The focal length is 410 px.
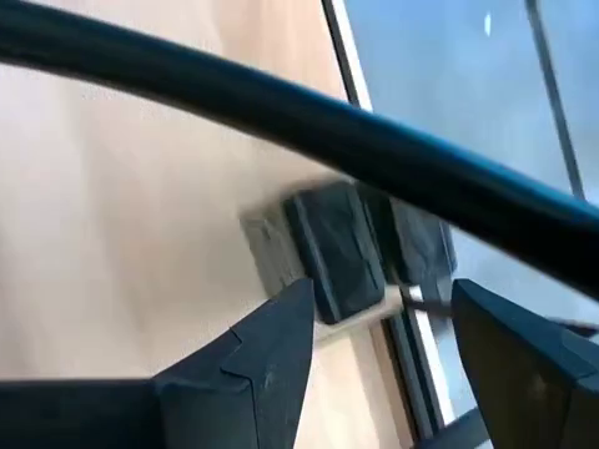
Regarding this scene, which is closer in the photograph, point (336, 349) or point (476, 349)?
point (476, 349)

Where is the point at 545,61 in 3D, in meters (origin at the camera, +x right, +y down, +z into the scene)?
(1.056, -0.701, 1.609)

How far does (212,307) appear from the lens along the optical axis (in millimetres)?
225

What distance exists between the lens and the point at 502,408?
7.3 cm

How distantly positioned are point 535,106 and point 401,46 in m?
0.67

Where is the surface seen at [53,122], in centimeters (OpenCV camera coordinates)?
(-11.8, -4.9, 21.0)

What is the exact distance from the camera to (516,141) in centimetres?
150.3

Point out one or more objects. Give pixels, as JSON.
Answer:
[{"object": "black bar", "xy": [316, 114]}]

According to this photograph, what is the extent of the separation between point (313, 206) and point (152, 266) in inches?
3.52

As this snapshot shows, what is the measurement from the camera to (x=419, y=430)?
309 mm

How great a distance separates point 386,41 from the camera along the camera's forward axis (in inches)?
52.57

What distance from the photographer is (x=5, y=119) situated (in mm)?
204

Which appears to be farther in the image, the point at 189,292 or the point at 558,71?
the point at 558,71

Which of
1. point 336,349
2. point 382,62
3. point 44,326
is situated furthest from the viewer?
point 382,62

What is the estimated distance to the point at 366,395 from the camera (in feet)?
0.97

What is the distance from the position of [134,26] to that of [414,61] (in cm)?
132.2

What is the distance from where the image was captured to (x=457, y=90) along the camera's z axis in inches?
55.75

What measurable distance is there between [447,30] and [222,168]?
1.50 metres
